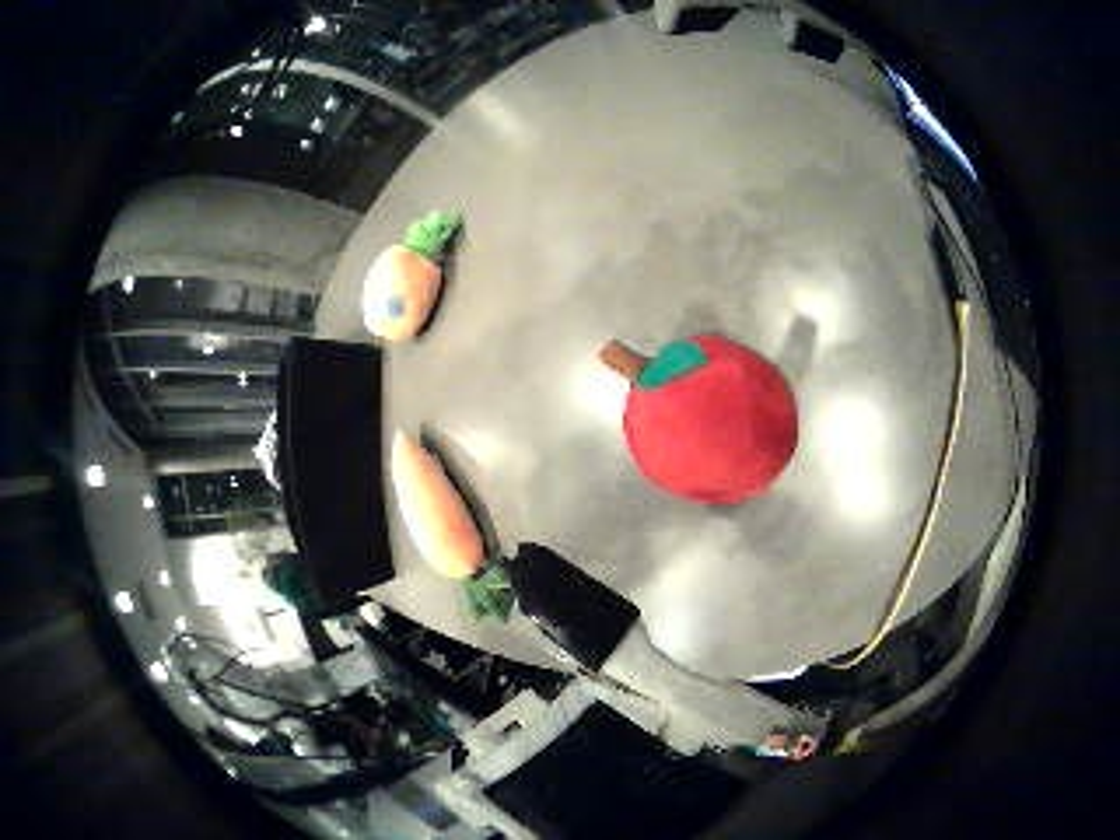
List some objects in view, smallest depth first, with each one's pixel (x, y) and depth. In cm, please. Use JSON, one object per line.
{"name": "red apple plush", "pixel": [708, 418], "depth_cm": 8.7}
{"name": "orange carrot plush", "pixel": [439, 523], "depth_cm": 20.7}
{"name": "orange carrot plush", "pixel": [404, 281], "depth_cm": 22.7}

